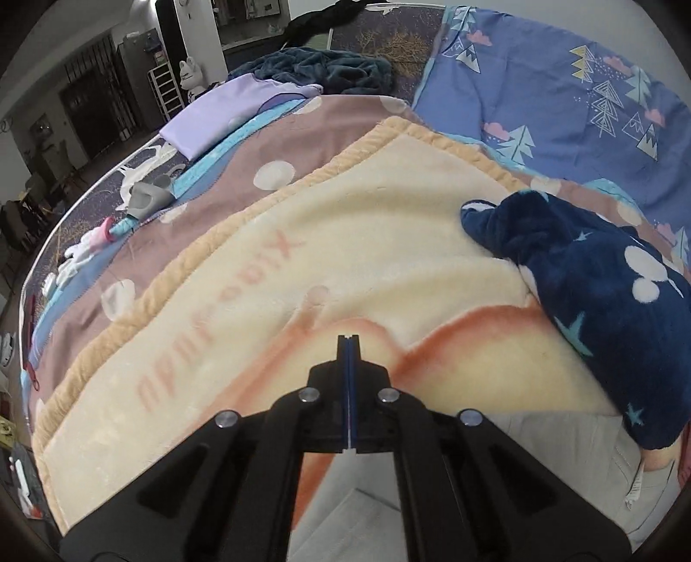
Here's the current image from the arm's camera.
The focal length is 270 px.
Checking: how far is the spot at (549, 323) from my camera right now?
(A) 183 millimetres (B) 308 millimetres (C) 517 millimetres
A
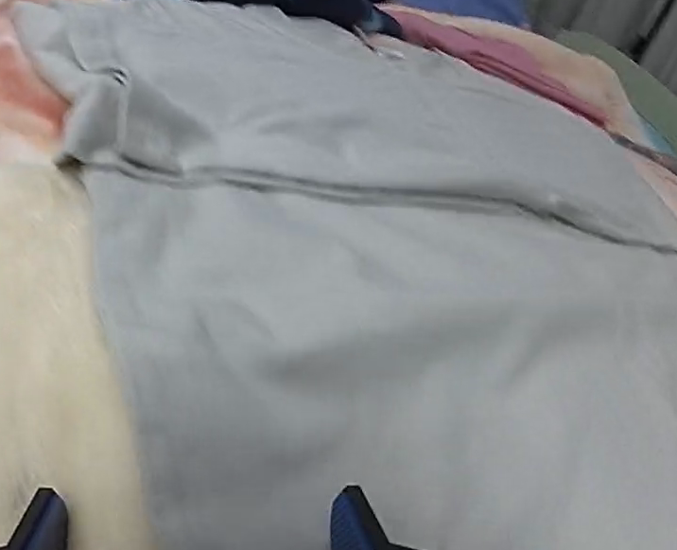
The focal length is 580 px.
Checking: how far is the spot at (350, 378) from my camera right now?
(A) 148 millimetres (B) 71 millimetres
A
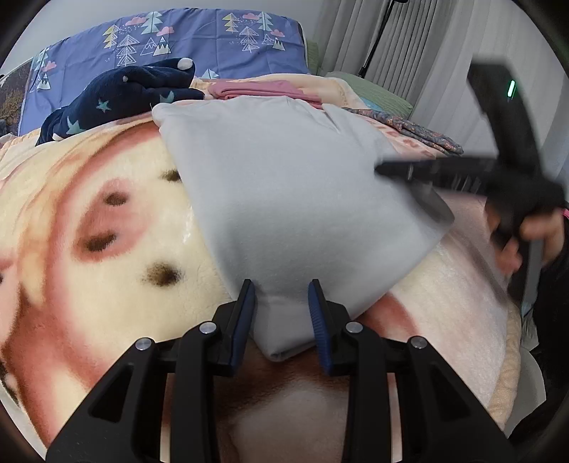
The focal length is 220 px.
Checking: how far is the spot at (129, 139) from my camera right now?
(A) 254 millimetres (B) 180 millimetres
B
